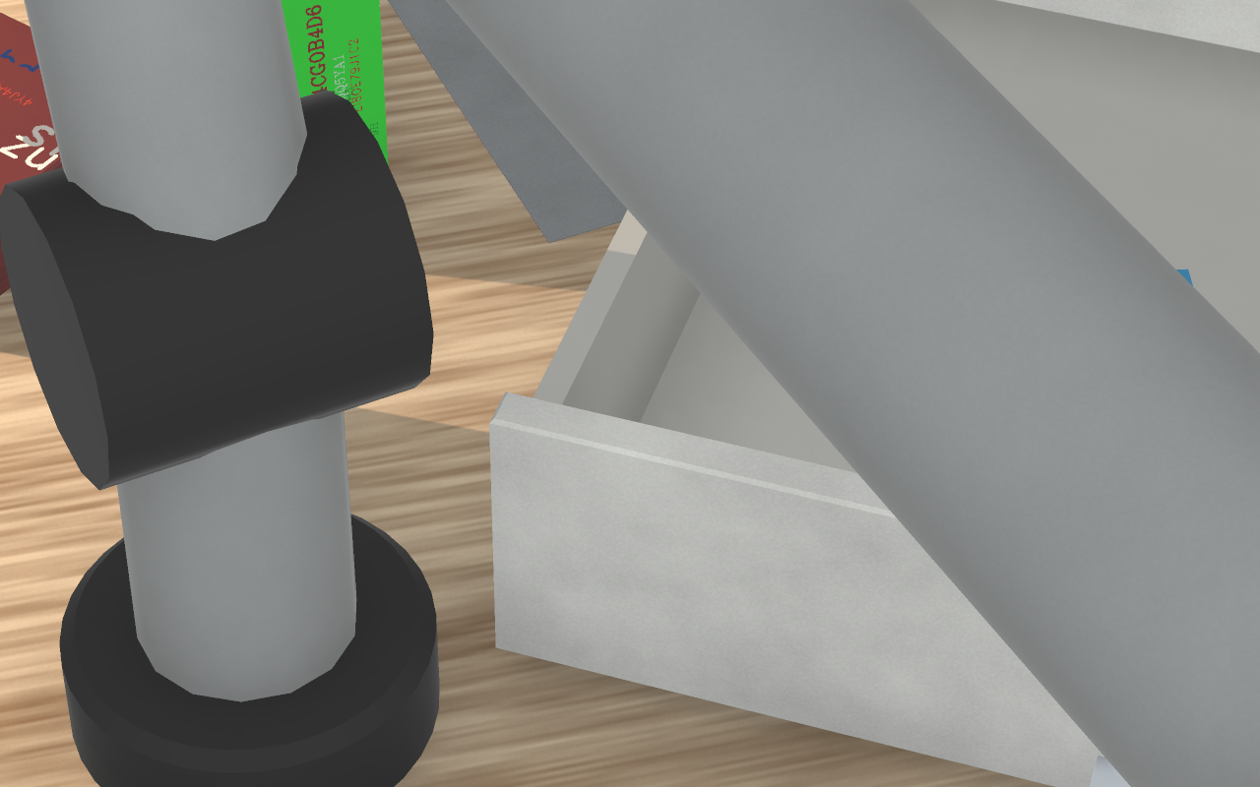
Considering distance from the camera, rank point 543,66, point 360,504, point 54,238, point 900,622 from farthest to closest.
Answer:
point 360,504 → point 900,622 → point 54,238 → point 543,66

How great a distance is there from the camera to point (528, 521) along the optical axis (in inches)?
35.34

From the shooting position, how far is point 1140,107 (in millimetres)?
1100

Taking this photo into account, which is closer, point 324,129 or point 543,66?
point 543,66

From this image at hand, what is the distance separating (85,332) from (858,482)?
0.648 feet

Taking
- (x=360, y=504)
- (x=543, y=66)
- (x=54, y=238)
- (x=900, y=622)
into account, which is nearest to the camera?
(x=543, y=66)

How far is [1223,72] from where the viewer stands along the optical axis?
1.113 metres

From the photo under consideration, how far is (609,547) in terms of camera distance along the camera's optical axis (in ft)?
2.934

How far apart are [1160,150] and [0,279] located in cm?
35.5

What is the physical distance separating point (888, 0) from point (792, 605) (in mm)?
352

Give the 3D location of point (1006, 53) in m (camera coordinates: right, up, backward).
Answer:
(0.120, 0.108, -1.120)

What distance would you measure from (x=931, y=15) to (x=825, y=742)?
0.303m

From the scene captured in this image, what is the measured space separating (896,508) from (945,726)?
380mm

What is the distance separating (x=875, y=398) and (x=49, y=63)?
323mm

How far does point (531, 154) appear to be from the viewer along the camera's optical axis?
1.097 meters

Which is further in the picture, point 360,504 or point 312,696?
point 360,504

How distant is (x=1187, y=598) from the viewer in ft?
1.574

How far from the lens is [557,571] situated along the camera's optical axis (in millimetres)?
907

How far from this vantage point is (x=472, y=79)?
1.124 m

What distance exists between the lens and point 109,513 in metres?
0.983

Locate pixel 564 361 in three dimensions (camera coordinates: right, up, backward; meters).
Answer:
(-0.017, 0.008, -0.916)

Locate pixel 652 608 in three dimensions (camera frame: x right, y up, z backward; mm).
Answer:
(6, -55, -905)
